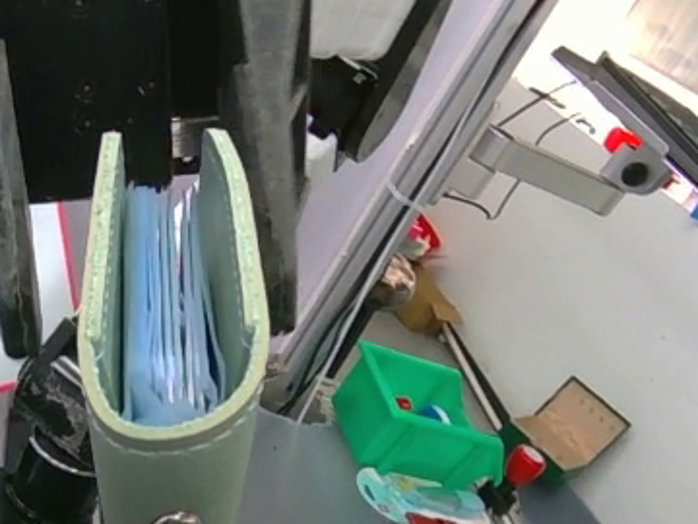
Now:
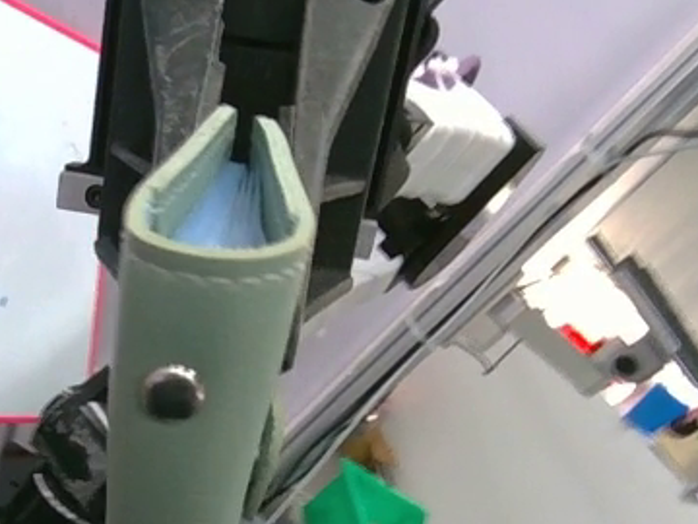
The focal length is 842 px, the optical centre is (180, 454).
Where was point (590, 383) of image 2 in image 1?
[602, 201]
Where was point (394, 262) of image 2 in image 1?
[328, 142]
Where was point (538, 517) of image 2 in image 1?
[617, 340]
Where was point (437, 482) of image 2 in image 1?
[506, 326]
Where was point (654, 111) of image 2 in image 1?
out of view
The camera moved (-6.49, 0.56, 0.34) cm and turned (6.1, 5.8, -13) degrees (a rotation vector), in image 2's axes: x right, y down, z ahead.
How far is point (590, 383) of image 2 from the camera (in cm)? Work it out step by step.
In image 1: (602, 201)
Lens distortion: small
Corrected for the turn = (602, 201) rotated by (-6.1, -5.8, 13) degrees = (526, 389)
Disparity in x = 526 − 590 = -64 px
Pixels from centre = 526 − 180 = 346 px
Depth = (focal length × move right − pixels from centre × move ahead) ÷ disparity = (842 × (-6.49) − 346 × 0.34) ÷ (-64) = (-5464.58 − 117.64) ÷ (-64) = -5582.22 ÷ (-64) = 87.2 cm
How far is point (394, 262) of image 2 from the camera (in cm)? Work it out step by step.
In image 1: (328, 142)
Lens distortion: small
Corrected for the turn = (328, 142) rotated by (-6.1, -5.8, 13) degrees = (292, 273)
Disparity in x = 292 − 394 = -102 px
Pixels from centre = 292 − 180 = 112 px
Depth = (focal length × move right − pixels from centre × move ahead) ÷ disparity = (842 × (-6.49) − 112 × 0.34) ÷ (-102) = (-5464.58 − 38.08) ÷ (-102) = -5502.66 ÷ (-102) = 53.9 cm
